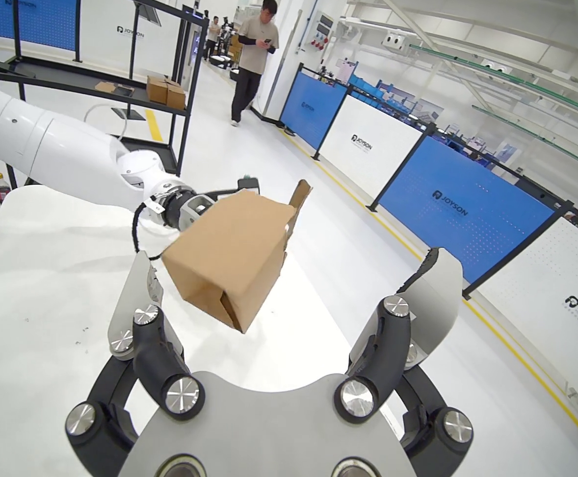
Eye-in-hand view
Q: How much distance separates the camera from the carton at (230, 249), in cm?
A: 18.6 centimeters.
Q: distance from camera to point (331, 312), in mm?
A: 1456 millimeters.
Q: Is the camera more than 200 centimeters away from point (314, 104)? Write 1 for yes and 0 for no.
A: 1
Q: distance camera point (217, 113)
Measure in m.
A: 3.384 meters.
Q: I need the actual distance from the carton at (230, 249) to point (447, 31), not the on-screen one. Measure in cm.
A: 572.8 centimeters.
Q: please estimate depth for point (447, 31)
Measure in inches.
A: 149.3 inches.
